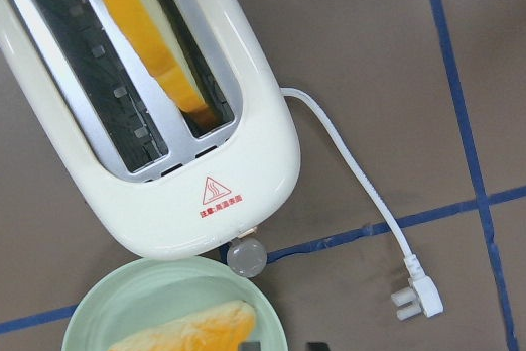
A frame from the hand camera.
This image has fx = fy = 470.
* **the grey round knob located at (247, 255) physical width:** 2.4 centimetres
* **range to the grey round knob located at (247, 255):** 28.6 centimetres
